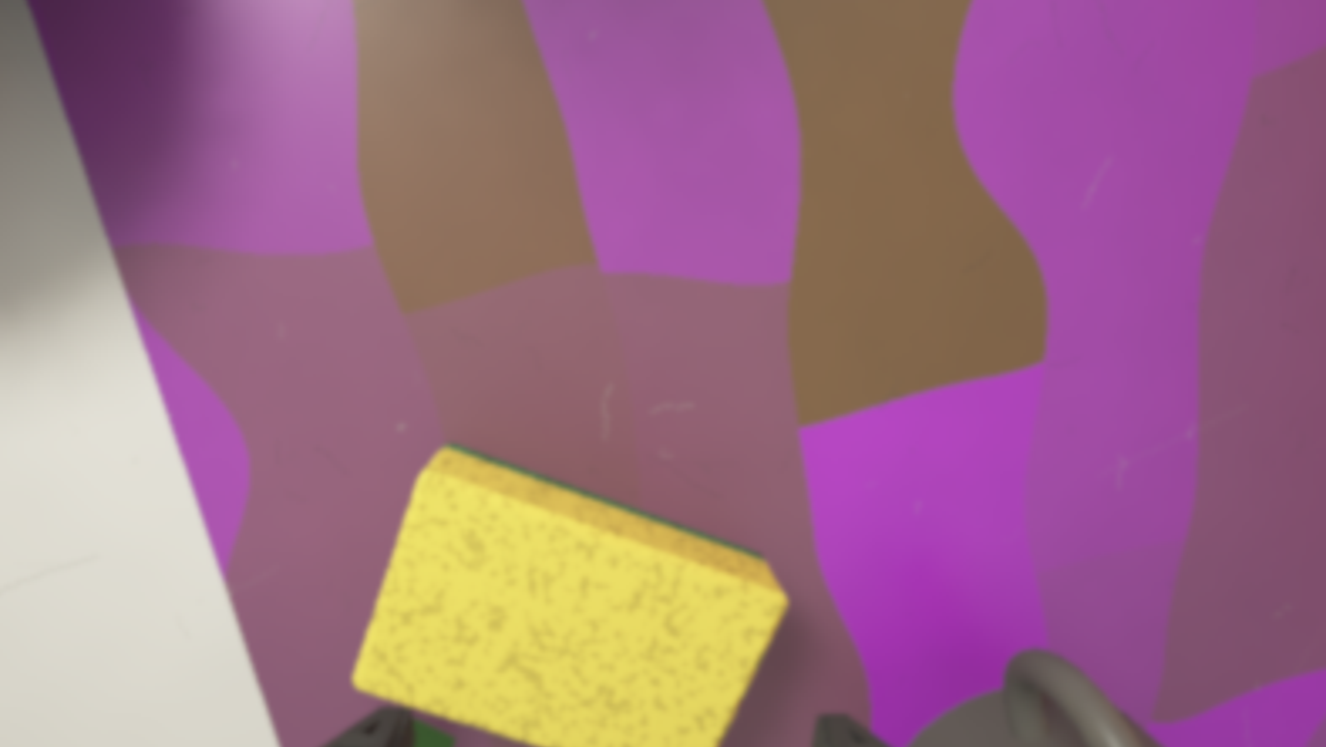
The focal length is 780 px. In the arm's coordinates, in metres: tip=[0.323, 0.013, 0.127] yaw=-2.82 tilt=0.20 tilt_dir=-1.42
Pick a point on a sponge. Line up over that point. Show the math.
Sponge: at (567, 620)
Where the gripper would land: (607, 581)
Offset right in the image ≈ -0.010 m
Offset up in the image ≈ -0.010 m
Image right, in the arm's axes = (cos(yaw), sin(yaw)) = (cos(-2.82), sin(-2.82)) = (-0.949, -0.316)
Image up, in the arm's axes = (-sin(yaw), cos(yaw)) = (0.316, -0.949)
Move = offset right × image right + offset up × image up = -0.010 × (-0.949, -0.316) + (-0.010) × (0.316, -0.949) = (0.006, 0.013) m
Target = tip + move = (0.323, 0.013) + (0.006, 0.013) = (0.329, 0.026) m
Length of the move = √(0.006² + 0.013²) = 0.014 m
Lined up before the move (within 0.02 m)? 0.014 < 0.02, so yes
